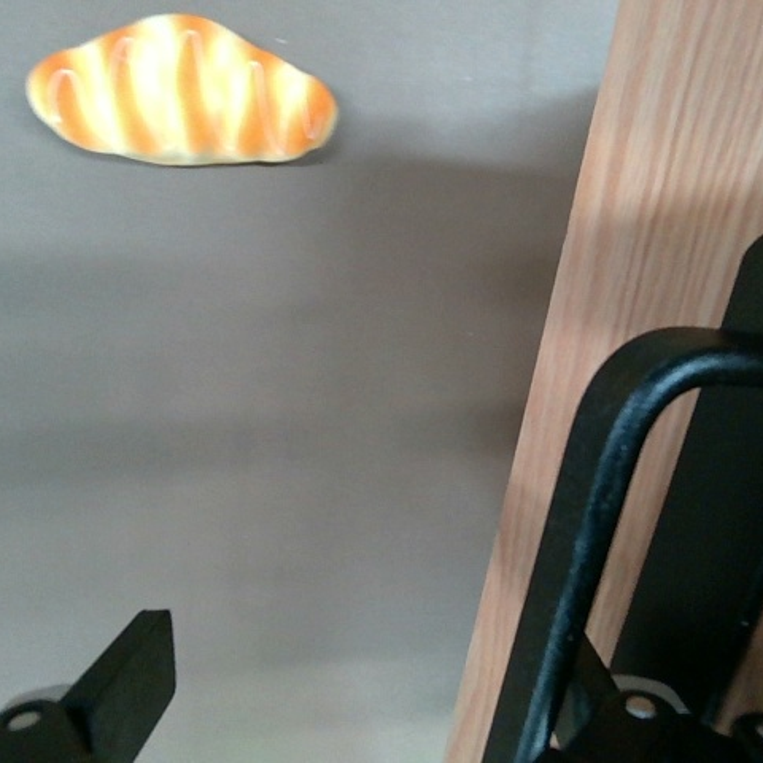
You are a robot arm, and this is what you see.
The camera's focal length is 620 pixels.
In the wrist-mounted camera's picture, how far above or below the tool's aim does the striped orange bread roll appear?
6.5in up relative to the gripper axis.

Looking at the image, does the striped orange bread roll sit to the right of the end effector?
no

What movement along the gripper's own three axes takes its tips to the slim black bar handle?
I'd say 1.8in to the right, 1.6in up and 2.2in back.

